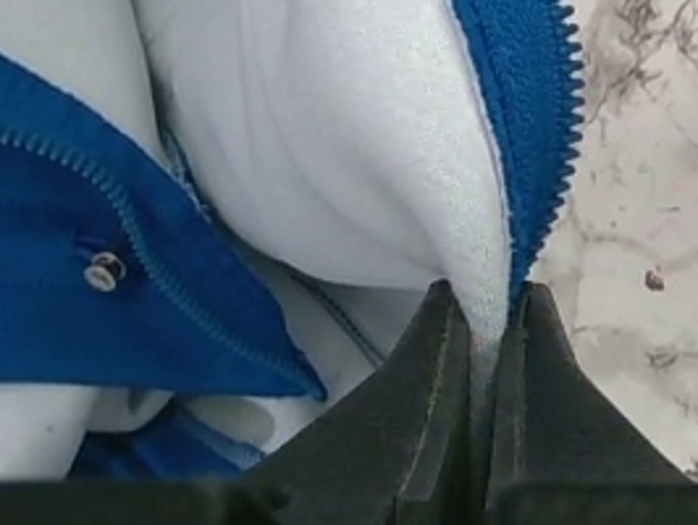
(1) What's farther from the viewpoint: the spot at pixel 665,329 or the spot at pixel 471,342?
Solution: The spot at pixel 665,329.
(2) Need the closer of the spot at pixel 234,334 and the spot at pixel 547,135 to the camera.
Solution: The spot at pixel 547,135.
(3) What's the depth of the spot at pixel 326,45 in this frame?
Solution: 133 mm.
